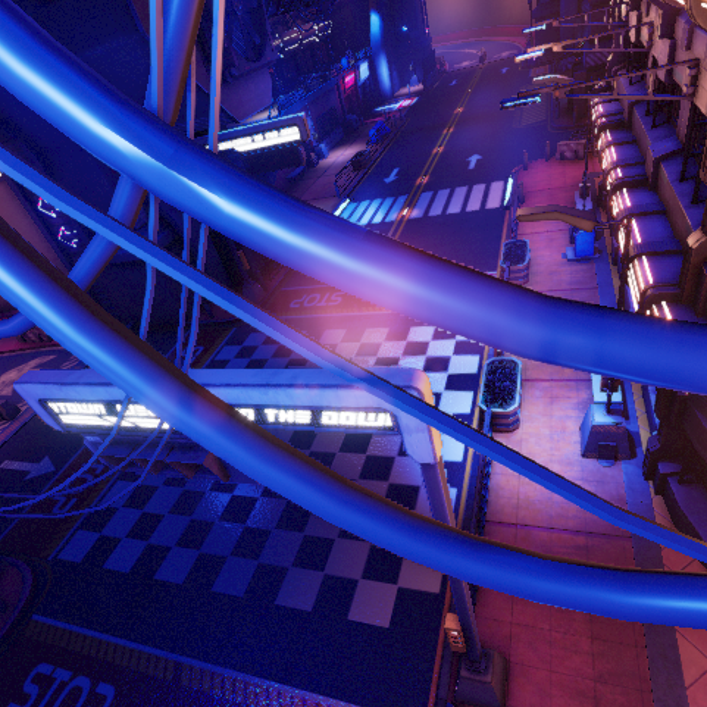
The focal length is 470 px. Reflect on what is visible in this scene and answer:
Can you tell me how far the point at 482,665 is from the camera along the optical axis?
24.4ft

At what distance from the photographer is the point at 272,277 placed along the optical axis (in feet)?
80.5

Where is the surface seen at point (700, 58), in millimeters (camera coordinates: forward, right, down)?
(8085, 5783, -4887)

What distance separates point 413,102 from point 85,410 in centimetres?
5548

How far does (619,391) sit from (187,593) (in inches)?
470

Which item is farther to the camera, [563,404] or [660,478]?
[563,404]

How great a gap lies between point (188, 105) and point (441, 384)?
45.0ft

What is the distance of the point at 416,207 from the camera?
27915mm

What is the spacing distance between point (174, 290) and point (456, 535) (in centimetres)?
2268

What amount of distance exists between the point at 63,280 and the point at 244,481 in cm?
452

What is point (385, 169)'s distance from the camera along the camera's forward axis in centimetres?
3552

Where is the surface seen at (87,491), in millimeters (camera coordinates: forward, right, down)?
(15293, -8731, 4586)

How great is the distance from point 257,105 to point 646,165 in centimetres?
1595

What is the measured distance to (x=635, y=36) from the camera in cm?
1368

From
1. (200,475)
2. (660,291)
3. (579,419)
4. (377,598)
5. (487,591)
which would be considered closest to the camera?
(200,475)

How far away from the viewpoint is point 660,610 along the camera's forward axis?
5.56 feet

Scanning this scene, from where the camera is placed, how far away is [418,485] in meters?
12.2

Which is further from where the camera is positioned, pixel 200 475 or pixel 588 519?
pixel 588 519

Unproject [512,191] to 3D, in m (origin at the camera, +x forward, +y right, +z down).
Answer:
(25.71, 8.53, -8.57)

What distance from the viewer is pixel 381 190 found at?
105 ft

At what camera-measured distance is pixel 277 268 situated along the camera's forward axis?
25430 mm

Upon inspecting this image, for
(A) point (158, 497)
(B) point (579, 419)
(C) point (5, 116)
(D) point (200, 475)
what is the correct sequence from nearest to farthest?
(D) point (200, 475), (B) point (579, 419), (A) point (158, 497), (C) point (5, 116)

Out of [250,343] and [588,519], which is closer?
[588,519]
